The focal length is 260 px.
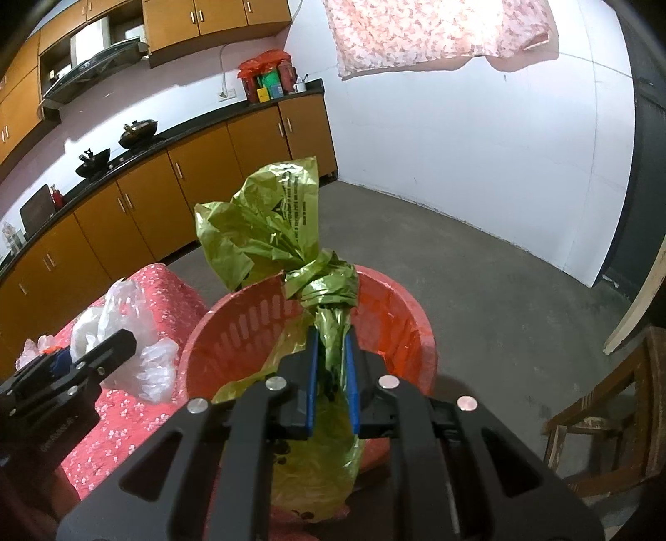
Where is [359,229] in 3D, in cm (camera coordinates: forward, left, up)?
(135.1, -14.3, 22.5)

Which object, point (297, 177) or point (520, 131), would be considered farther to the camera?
point (520, 131)

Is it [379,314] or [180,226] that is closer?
[379,314]

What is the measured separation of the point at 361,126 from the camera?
144.5 cm

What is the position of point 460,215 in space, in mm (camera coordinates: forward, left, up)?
(1206, -679, 299)

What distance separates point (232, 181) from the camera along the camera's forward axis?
1516 millimetres

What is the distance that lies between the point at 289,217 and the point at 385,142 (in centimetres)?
150.4

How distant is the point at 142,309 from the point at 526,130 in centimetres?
128.6

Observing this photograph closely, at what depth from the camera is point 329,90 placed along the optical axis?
4.831 feet

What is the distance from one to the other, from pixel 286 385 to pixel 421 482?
50 millimetres

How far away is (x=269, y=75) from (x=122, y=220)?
4.938 feet

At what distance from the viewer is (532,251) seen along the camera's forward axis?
920 mm

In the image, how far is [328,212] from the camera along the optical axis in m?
1.57

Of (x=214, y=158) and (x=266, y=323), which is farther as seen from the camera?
(x=214, y=158)

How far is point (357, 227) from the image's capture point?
4.494ft

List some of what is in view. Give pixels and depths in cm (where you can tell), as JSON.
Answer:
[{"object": "basket", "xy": [386, 316], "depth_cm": 30.0}, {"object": "wooden chair", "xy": [603, 416]}, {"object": "knotted green plastic bag", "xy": [271, 224], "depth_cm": 11.1}, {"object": "white bag", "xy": [153, 364]}]

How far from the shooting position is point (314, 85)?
1536 mm

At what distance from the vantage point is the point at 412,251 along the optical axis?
1123 mm
